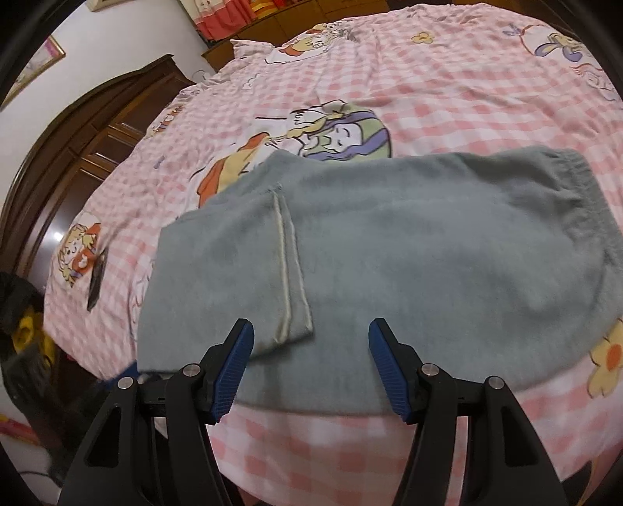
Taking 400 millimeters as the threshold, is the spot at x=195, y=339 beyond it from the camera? no
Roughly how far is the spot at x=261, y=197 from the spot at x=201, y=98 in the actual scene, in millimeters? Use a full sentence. The real-world distance between the spot at x=261, y=197 and the spot at x=201, y=98 is approximately 795 millimeters.
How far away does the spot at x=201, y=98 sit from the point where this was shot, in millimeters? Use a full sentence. Measured from the camera, the spot at x=201, y=98 is 656 millimeters away.
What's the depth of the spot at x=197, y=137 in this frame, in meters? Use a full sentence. From the viewpoint of this photo, the spot at x=197, y=137 is 0.436 meters away.
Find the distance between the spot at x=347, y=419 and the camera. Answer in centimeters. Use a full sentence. The spot at x=347, y=419 appears at a camera distance of 12.0 centimeters.
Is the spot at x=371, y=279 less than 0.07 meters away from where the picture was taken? no
